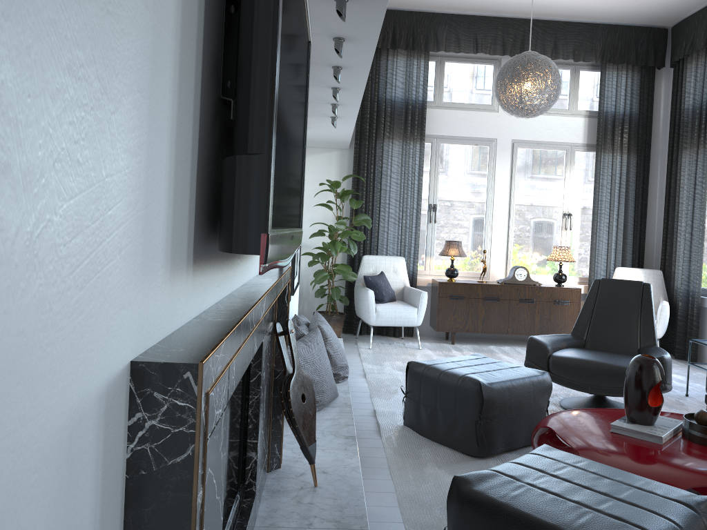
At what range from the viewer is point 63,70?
48 centimetres

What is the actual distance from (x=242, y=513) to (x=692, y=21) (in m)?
6.12

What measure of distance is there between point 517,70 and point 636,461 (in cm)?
321

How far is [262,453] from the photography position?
202cm

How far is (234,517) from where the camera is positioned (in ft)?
5.53

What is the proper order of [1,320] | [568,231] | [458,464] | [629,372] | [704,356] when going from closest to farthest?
1. [1,320]
2. [629,372]
3. [458,464]
4. [704,356]
5. [568,231]

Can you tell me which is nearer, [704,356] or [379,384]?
[379,384]

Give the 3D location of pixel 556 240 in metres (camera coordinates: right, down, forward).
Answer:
(2.13, 0.00, 6.43)

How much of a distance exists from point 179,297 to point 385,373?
3816mm

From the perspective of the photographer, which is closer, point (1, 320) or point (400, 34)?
point (1, 320)

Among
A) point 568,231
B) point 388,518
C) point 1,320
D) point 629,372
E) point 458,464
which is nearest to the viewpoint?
point 1,320

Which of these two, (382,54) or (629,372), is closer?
(629,372)

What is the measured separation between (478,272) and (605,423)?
382 centimetres

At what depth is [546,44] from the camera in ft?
20.3

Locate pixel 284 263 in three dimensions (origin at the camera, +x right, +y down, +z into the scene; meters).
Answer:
(-0.16, 0.05, 1.41)

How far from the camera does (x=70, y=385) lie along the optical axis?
52 centimetres

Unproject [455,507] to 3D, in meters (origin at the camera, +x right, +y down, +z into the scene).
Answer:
(0.29, 0.76, 1.73)

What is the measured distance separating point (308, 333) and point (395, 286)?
9.13 feet

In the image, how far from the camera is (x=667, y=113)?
253 inches

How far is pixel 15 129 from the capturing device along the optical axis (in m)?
0.41

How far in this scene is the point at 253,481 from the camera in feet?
6.09

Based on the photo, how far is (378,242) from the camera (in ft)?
20.4

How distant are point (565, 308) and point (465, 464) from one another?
3.45 meters
